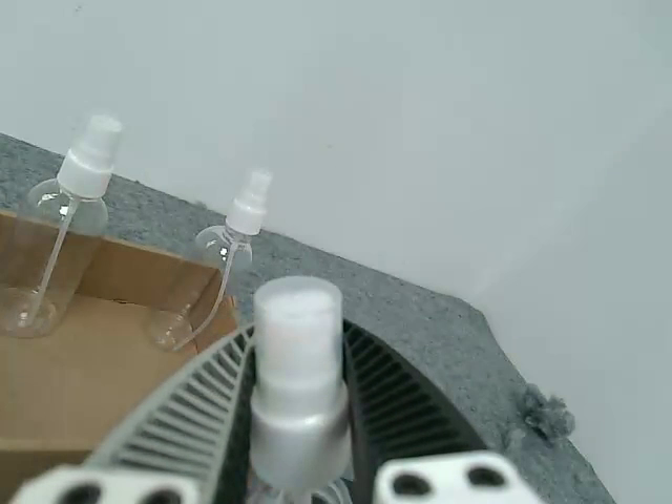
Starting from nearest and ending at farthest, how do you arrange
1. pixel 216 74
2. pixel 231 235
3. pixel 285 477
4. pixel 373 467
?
pixel 373 467 < pixel 285 477 < pixel 231 235 < pixel 216 74

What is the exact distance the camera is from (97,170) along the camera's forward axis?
30.1 centimetres

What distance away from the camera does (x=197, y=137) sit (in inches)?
22.69

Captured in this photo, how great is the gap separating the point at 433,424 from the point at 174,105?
1.766ft

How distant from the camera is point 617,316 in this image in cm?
70.0

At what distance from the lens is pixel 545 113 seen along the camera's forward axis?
0.686 metres

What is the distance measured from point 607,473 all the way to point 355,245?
47.6 centimetres

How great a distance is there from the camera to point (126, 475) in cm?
7.5

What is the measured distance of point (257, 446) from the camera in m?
0.114

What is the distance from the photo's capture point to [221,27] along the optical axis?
50.5 cm

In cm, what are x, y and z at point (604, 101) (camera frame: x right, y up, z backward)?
(39.8, 22.8, -69.8)

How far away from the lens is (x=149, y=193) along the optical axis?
586 mm

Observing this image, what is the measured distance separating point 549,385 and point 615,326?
0.138 meters

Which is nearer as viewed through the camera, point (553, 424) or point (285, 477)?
point (285, 477)

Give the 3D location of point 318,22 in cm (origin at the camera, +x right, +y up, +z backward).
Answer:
(-1.6, 26.0, -52.7)

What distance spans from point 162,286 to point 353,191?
1.154 ft

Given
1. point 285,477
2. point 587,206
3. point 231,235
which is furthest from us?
point 587,206

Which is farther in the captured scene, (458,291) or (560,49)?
(458,291)

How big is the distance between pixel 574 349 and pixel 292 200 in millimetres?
494

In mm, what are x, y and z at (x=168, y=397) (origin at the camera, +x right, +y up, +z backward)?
(-33, -28, -95)

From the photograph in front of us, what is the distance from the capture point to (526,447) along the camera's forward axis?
24.04 inches

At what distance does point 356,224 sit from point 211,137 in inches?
10.06

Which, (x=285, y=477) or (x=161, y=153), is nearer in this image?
(x=285, y=477)
